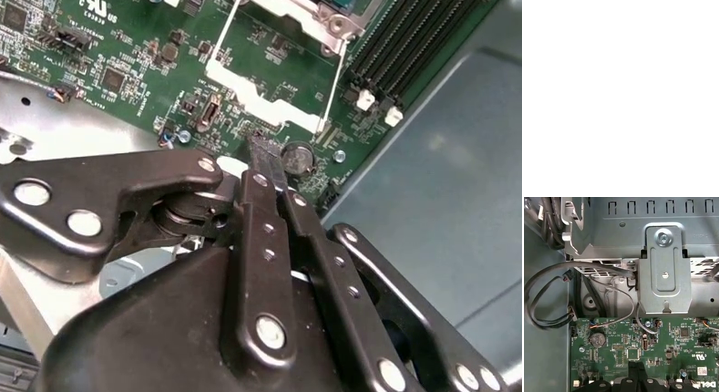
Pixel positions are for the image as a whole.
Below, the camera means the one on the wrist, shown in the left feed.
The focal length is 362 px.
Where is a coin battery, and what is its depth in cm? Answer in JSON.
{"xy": [301, 158], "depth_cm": 23.0}
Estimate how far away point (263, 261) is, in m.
0.081
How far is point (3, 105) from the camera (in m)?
0.234
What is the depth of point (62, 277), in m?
0.068
